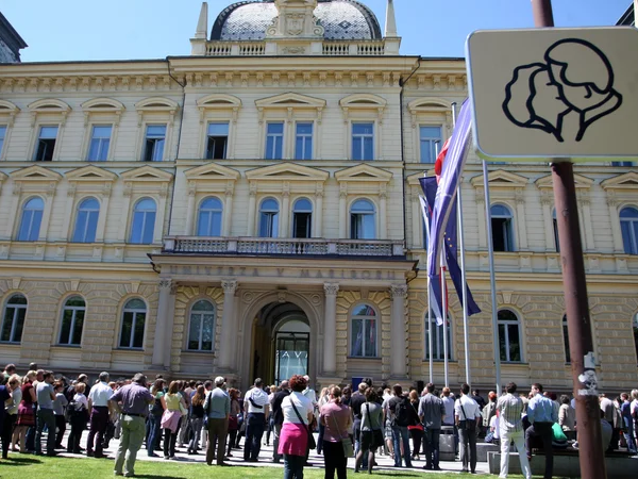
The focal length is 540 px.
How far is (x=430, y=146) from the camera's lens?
27.0m

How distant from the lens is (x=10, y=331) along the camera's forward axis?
25.0m

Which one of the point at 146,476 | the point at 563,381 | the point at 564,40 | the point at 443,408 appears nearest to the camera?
the point at 564,40

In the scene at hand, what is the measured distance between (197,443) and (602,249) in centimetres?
1965

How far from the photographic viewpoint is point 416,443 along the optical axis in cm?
1497

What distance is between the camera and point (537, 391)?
11825mm

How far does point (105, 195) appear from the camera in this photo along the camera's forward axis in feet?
86.3

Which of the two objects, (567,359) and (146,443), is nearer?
(146,443)

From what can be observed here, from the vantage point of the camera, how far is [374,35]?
29878 mm

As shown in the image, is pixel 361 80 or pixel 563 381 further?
pixel 361 80

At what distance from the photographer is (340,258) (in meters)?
23.2

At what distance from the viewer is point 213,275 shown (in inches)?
924

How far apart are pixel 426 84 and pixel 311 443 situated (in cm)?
2247

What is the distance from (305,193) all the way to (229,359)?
8530mm

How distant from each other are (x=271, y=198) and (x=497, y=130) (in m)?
22.9

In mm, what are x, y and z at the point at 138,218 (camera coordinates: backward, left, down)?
(-26237, 8872, -1022)

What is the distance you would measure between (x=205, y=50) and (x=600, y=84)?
2724 centimetres

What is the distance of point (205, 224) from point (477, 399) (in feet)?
48.3

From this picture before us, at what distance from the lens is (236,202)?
25877 millimetres

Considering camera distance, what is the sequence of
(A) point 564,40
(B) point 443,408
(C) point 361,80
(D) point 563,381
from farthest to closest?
1. (C) point 361,80
2. (D) point 563,381
3. (B) point 443,408
4. (A) point 564,40

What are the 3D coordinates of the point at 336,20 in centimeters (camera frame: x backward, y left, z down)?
(-3050, -96, -1224)

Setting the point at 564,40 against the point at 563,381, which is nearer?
the point at 564,40

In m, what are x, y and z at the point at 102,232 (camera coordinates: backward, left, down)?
(-25.84, 10.53, -0.34)
